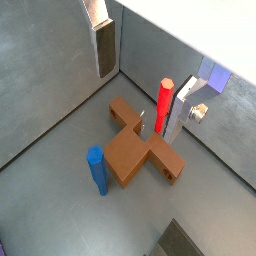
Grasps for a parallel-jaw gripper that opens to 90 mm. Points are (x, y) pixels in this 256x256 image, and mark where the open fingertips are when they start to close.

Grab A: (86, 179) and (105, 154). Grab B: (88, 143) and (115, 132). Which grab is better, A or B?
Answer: A

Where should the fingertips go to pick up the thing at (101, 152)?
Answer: [[83, 175], [112, 161]]

